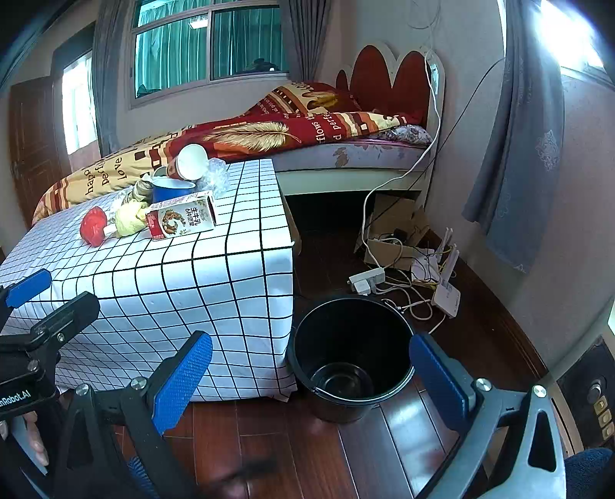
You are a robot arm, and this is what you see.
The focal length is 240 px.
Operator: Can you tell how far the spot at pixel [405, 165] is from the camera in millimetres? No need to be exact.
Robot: 892 millimeters.
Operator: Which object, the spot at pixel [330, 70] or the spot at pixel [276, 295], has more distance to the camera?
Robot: The spot at pixel [330, 70].
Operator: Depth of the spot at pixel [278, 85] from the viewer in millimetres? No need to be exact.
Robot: 1708 millimeters.
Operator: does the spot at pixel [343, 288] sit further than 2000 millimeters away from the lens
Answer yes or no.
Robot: No.
